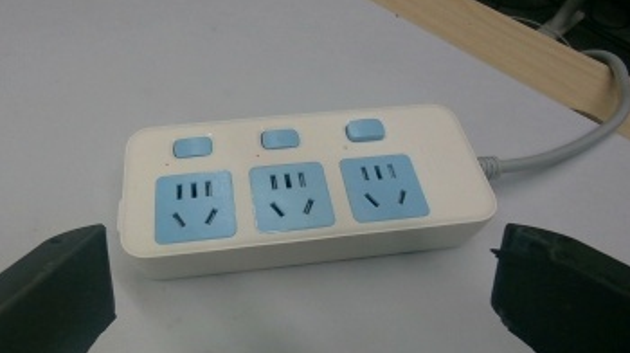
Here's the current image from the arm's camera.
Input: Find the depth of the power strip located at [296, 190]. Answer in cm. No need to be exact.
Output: 17
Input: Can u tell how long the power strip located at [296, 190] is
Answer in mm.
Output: 165
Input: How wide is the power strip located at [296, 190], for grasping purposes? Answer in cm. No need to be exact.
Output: 7
